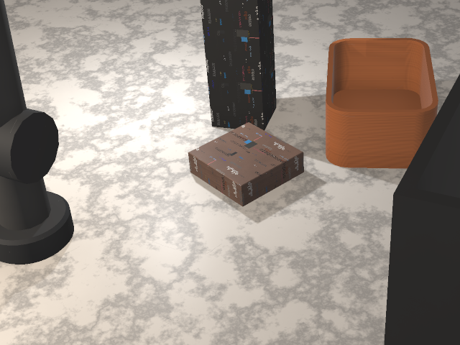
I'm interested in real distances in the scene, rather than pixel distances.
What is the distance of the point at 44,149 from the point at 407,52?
1.764 feet

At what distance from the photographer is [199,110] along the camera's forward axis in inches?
44.88

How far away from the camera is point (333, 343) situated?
0.759 m

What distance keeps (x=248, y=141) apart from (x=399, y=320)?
0.406m

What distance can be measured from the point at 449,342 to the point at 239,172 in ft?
1.246

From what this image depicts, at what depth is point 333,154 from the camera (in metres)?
0.997

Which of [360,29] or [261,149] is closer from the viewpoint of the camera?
[261,149]

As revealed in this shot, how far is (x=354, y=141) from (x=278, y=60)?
322 mm

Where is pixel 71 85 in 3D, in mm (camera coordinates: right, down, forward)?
(-245, -134, 1228)

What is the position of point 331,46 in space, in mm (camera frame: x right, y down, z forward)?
(141, -175, 1099)

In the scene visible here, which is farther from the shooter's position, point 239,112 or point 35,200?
point 239,112

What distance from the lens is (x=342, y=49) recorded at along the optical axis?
1.117 meters

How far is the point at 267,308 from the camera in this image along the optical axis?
803 millimetres

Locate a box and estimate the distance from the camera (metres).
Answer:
(246, 163), 0.964 metres

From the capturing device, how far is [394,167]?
0.988 m

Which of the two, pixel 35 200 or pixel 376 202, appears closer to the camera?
pixel 35 200

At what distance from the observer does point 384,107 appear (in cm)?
110.6

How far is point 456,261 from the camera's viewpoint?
0.588 meters
